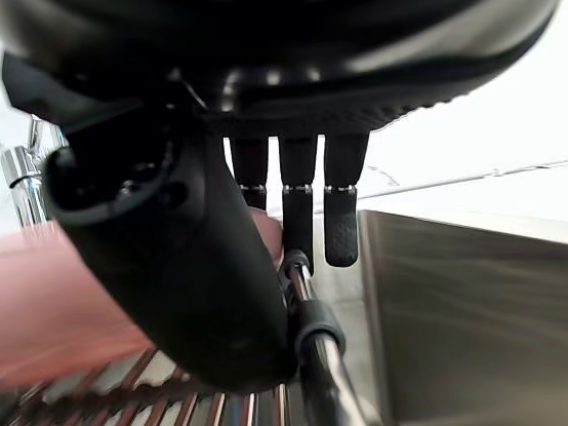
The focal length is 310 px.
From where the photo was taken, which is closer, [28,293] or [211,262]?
[211,262]

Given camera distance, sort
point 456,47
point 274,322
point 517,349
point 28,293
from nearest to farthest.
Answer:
1. point 456,47
2. point 274,322
3. point 28,293
4. point 517,349

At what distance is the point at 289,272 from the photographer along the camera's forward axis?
10.0cm

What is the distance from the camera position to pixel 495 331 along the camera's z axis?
0.434 feet

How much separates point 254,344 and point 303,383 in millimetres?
13

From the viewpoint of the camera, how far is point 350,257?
0.141 metres

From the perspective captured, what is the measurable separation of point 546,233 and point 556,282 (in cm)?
2.2

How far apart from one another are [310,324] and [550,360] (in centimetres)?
9.6

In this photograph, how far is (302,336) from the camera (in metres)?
0.072

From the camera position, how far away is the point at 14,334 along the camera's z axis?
91 millimetres

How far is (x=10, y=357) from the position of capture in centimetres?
9.2

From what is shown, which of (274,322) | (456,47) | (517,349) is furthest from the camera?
(517,349)

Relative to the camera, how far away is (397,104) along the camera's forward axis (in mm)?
62

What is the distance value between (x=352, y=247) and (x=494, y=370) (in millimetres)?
80

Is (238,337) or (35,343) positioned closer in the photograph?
(238,337)

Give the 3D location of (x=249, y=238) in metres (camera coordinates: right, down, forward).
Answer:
(-0.007, 0.005, 0.065)

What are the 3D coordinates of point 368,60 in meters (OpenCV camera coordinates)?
(0.013, -0.024, 0.050)

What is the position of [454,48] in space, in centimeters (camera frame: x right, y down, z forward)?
(2.6, -2.5, 4.9)

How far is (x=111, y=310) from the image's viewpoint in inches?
3.81

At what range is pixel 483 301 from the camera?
13.9 cm

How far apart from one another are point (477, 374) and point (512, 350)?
30 millimetres

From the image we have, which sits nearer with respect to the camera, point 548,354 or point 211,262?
point 211,262
